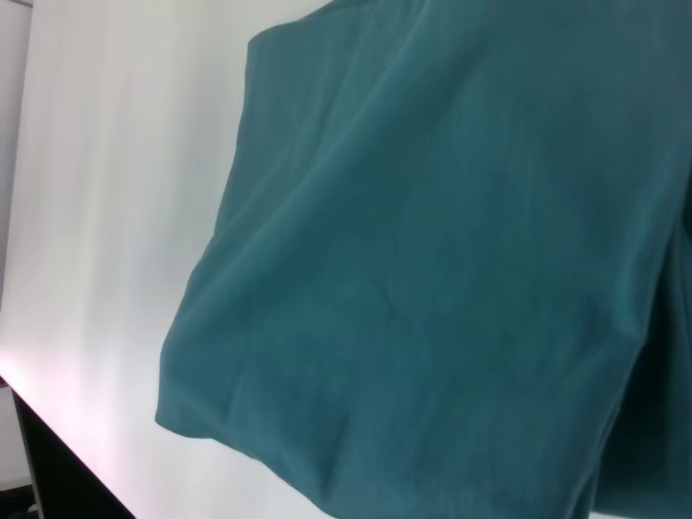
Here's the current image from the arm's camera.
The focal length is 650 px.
pixel (20, 478)–pixel (190, 212) distance (cm):
178.6
pixel (150, 495) depth value (cm):
48.8
camera-to-pixel (63, 109) distance (cm):
65.9
camera depth of pixel (190, 212) (cm):
46.8
